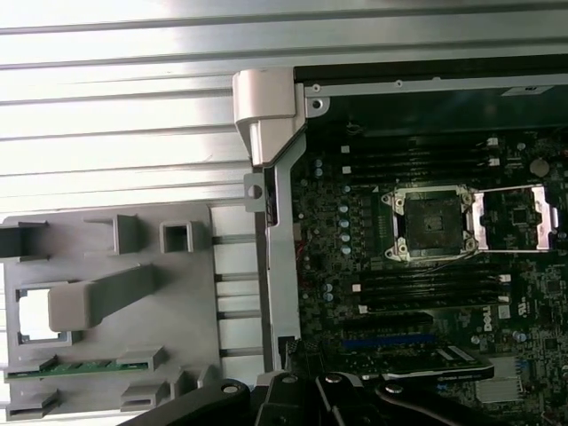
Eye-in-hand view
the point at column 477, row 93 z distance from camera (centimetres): 22
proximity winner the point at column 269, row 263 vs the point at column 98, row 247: point at column 269, row 263
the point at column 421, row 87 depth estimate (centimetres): 21
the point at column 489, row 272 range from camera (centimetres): 35
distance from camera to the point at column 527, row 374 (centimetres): 35
